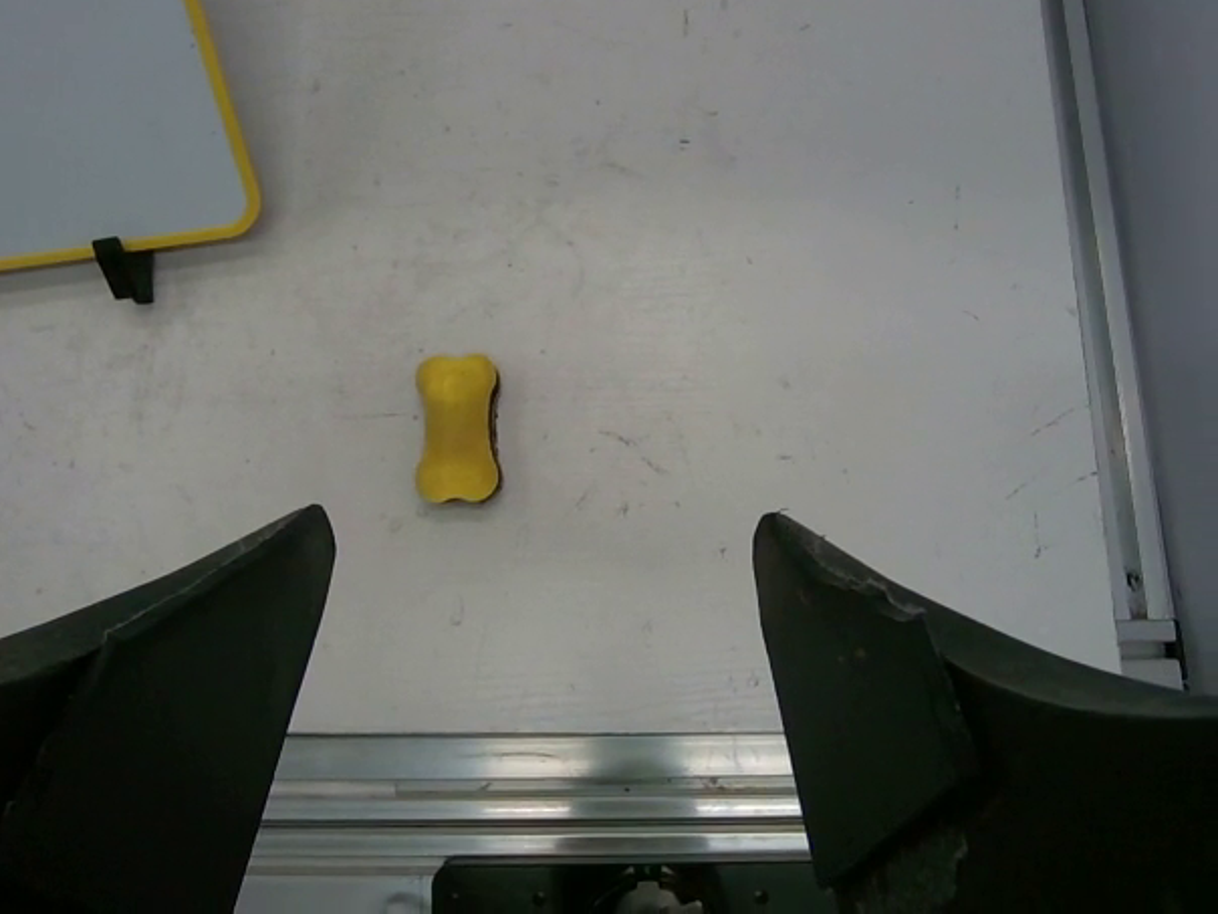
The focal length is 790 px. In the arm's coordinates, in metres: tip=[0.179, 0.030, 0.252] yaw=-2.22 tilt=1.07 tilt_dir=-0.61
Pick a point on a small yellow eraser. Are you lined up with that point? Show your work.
Small yellow eraser: at (458, 469)
Going straight down, the gripper lands at: (600, 563)
Offset right in the picture ≈ -0.066 m
Offset up in the picture ≈ 0.044 m
Picture right, in the arm's axes = (cos(yaw), sin(yaw)) = (cos(-2.22), sin(-2.22)) = (-0.605, -0.797)
Picture up, in the arm's axes = (-sin(yaw), cos(yaw)) = (0.797, -0.605)
Move = offset right · picture right + offset up · picture up = -0.066 · (-0.605, -0.797) + 0.044 · (0.797, -0.605) = (0.075, 0.026) m
Target = tip + move = (0.179, 0.030) + (0.075, 0.026) = (0.254, 0.056) m
Distance to move = √(0.075² + 0.026²) = 0.079 m
Lined up (within 0.02 m)? 0.079 ≥ 0.02, so no
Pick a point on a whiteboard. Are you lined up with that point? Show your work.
Whiteboard: at (81, 122)
Going straight down, the gripper lands at: (600, 563)
Offset right in the picture ≈ -0.239 m
Offset up in the picture ≈ 0.201 m
Picture right, in the arm's axes = (cos(yaw), sin(yaw)) = (cos(-2.22), sin(-2.22)) = (-0.605, -0.797)
Picture up, in the arm's axes = (-sin(yaw), cos(yaw)) = (0.797, -0.605)
Move = offset right · picture right + offset up · picture up = -0.239 · (-0.605, -0.797) + 0.201 · (0.797, -0.605) = (0.305, 0.069) m
Target = tip + move = (0.179, 0.030) + (0.305, 0.069) = (0.484, 0.099) m
Distance to move = √(0.305² + 0.069²) = 0.313 m
Lined up (within 0.02 m)? 0.313 ≥ 0.02, so no
